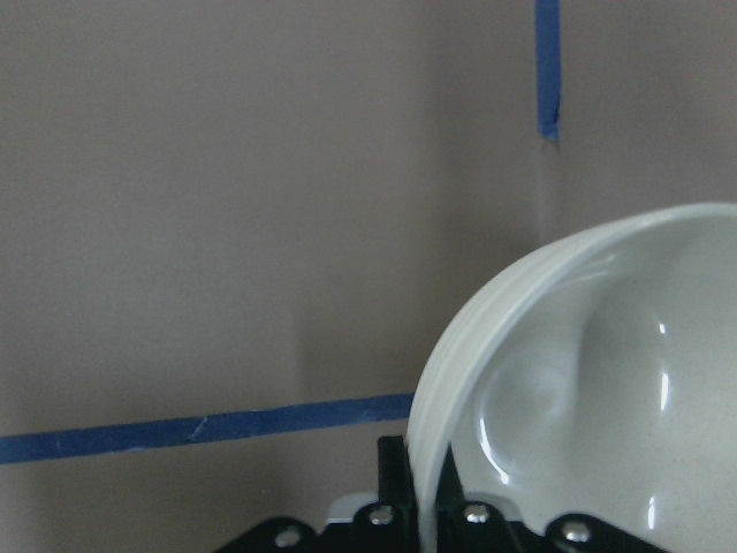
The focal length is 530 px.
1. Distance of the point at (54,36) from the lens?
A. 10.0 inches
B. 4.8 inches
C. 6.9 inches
C. 6.9 inches
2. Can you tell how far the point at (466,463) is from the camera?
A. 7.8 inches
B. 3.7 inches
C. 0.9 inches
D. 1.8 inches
A. 7.8 inches
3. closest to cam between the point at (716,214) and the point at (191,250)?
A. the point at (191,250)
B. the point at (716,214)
B. the point at (716,214)
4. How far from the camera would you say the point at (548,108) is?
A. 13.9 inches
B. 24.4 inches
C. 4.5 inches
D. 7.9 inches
D. 7.9 inches
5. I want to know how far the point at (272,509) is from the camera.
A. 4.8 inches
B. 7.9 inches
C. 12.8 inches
B. 7.9 inches
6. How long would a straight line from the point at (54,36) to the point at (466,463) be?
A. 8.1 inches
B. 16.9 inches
A. 8.1 inches
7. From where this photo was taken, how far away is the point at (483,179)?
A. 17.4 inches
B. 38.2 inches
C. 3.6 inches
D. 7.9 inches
D. 7.9 inches
